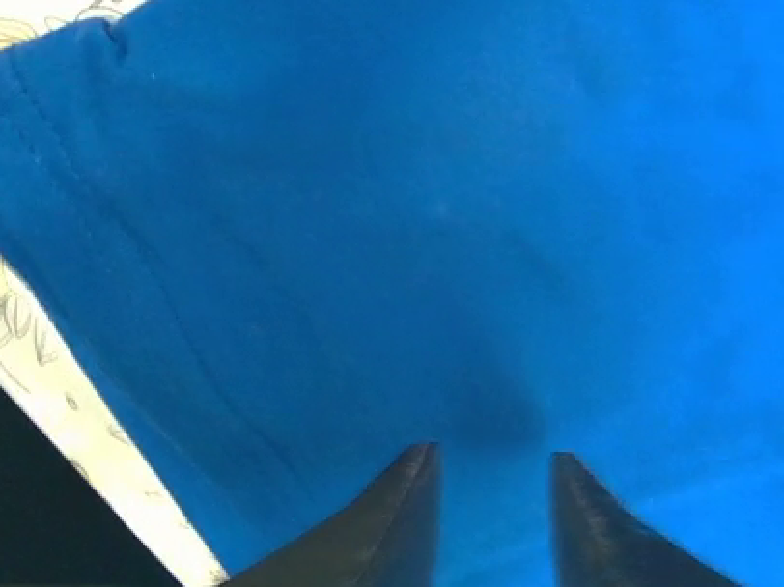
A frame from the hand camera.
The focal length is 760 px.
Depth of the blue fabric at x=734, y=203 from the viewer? I'd estimate 5.6 inches.
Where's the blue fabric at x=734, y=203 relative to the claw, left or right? I'm going with right.
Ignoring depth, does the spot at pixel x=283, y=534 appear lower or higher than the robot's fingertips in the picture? The spot at pixel x=283, y=534 is lower in the picture.
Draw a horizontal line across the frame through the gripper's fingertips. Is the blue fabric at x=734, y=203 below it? No.
